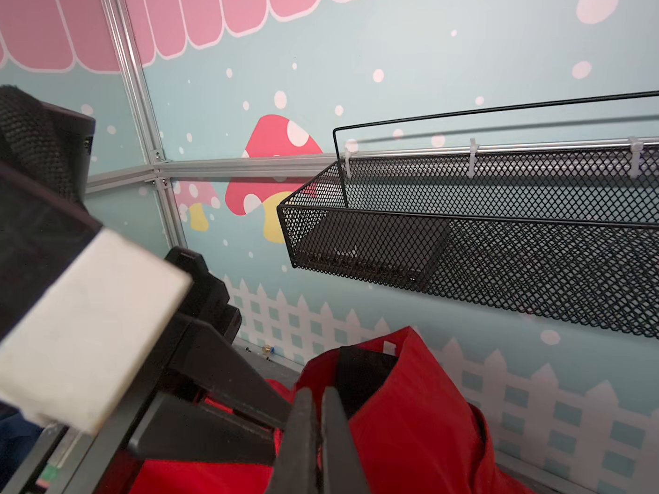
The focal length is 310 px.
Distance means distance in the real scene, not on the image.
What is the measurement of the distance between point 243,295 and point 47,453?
0.682 metres

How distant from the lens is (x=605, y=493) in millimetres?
470

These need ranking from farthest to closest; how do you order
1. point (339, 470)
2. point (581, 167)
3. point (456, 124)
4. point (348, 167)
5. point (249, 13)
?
point (249, 13), point (348, 167), point (456, 124), point (581, 167), point (339, 470)

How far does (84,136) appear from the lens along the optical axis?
0.145 meters

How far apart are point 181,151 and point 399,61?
1.738ft

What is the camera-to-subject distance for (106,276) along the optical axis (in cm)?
6.2

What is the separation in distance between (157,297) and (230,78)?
60.6 centimetres

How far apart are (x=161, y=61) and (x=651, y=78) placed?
2.571 ft

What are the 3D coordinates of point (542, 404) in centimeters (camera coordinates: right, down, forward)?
(30.9, 21.3, 47.6)

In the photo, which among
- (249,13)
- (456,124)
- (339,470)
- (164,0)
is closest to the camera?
(339,470)

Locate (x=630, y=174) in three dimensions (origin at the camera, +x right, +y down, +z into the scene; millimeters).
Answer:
(290, -66, 310)

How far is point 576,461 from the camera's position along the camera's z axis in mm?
477

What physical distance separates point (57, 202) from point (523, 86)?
0.438 metres

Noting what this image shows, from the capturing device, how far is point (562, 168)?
336mm

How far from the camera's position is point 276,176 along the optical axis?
54.5 centimetres

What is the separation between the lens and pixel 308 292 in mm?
653

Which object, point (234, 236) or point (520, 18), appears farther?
point (234, 236)

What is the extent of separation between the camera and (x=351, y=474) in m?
0.067

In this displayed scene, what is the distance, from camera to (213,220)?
736 millimetres

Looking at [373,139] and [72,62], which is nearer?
[373,139]

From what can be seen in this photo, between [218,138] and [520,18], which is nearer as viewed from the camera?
[520,18]

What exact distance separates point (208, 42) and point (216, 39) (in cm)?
2.5

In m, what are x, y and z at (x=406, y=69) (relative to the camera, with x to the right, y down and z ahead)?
(0.103, -0.222, 0.417)
